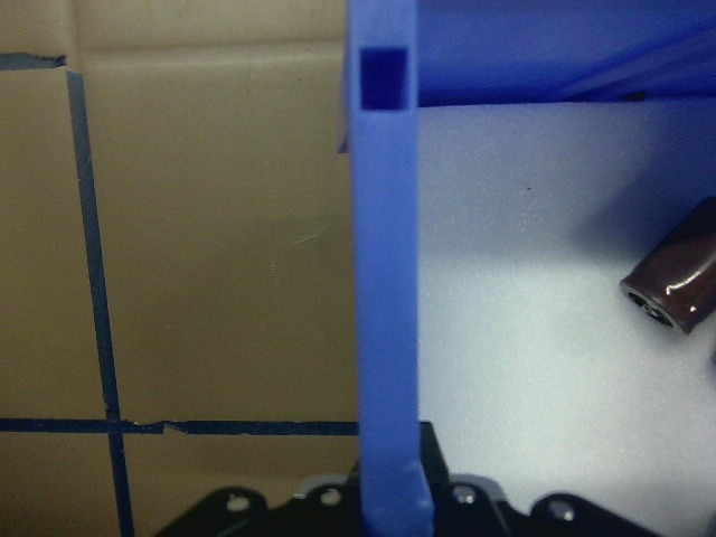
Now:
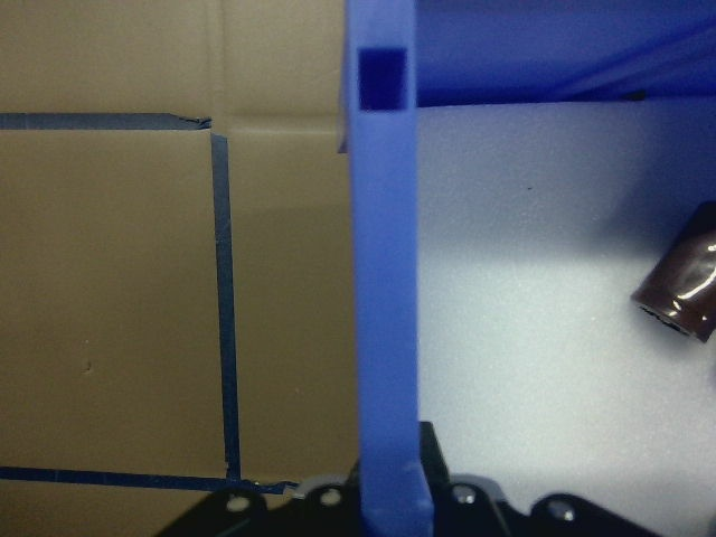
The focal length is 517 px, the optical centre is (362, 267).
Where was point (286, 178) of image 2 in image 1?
[143, 113]
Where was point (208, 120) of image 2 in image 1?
[63, 57]
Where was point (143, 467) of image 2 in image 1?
[25, 411]
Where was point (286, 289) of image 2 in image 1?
[150, 225]
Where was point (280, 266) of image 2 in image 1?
[142, 203]
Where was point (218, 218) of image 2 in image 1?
[79, 156]
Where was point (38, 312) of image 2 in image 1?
out of view
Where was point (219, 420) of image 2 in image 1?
[95, 361]
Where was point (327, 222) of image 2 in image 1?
[185, 155]
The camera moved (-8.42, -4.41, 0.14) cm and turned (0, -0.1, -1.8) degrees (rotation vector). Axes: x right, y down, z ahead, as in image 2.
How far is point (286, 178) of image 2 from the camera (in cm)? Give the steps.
Same point in image 1: (143, 113)
Lens distortion: small
Corrected for the turn = (143, 113) rotated by (0, 0.1, 1.8) degrees = (149, 106)
Parallax in x = 149 − 286 = -137 px
Pixels from centre = 149 − 362 = -213 px
Depth = (focal length × move right − pixels from centre × move ahead) ÷ parallax = (517 × (-8.42) − (-213) × 0.14) ÷ (-137) = (-4353.14 − (-29.82)) ÷ (-137) = -4323.32 ÷ (-137) = 31.6 cm
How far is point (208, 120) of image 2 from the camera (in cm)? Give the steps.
Same point in image 1: (63, 57)
Lens distortion: small
Corrected for the turn = (63, 57) rotated by (0, 0.1, 1.8) degrees = (71, 48)
Parallax in x = 71 − 208 = -137 px
Pixels from centre = 71 − 362 = -291 px
Depth = (focal length × move right − pixels from centre × move ahead) ÷ parallax = (517 × (-8.42) − (-291) × 0.14) ÷ (-137) = (-4353.14 − (-40.74)) ÷ (-137) = -4312.4 ÷ (-137) = 31.5 cm
